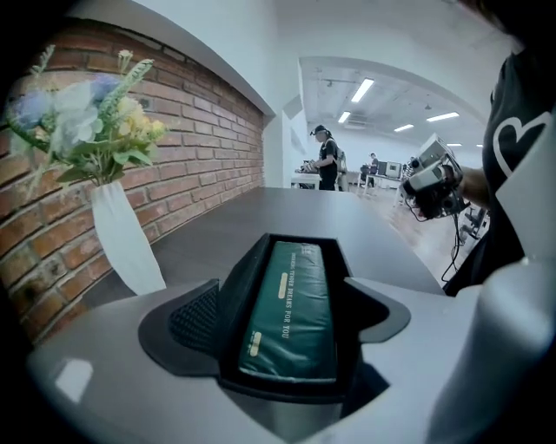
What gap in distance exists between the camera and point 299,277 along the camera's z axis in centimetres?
13.7

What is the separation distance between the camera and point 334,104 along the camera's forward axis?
3.158 m

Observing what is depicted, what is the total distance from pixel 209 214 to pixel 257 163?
71.7 centimetres

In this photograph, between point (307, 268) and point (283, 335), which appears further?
point (307, 268)

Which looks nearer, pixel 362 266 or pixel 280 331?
pixel 280 331

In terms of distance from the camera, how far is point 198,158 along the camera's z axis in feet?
1.584

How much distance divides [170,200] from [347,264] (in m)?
0.544

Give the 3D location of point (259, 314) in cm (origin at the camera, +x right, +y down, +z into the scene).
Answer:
(-1.8, 8.4, 10.1)

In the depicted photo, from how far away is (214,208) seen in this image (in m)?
0.619

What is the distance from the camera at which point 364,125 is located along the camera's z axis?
390.5cm

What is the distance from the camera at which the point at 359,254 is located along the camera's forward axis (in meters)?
0.295

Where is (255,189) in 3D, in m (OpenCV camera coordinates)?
(-0.189, -0.245, 1.021)

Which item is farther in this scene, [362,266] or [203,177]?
[203,177]

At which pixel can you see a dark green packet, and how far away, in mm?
(291, 304), 106 mm

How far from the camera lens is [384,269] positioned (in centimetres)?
24.2

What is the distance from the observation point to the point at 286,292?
0.390ft

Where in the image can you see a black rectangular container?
(244,269)

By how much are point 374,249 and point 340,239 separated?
0.101 m

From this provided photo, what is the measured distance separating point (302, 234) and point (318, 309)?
29.8 centimetres
